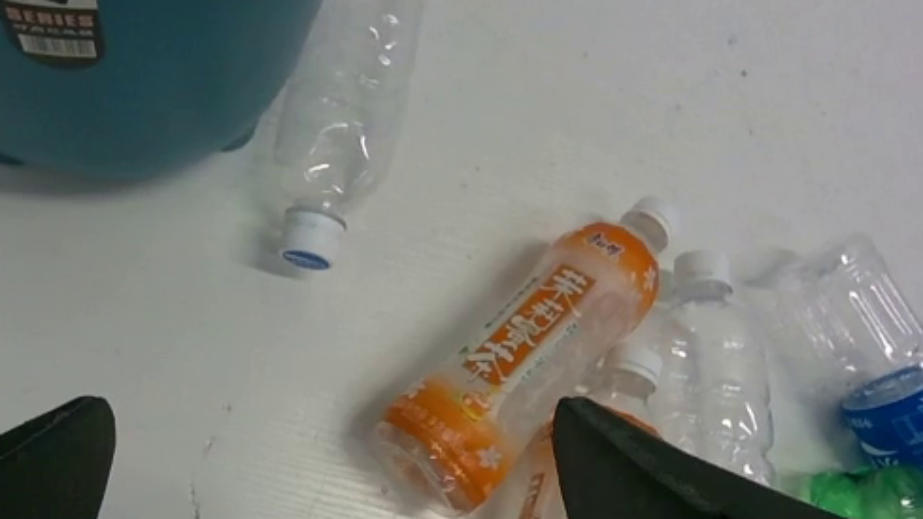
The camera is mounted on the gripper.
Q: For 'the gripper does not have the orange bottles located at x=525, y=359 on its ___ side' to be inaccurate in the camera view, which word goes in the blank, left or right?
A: right
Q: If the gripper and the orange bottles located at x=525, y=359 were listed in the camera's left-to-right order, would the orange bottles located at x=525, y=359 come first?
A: no
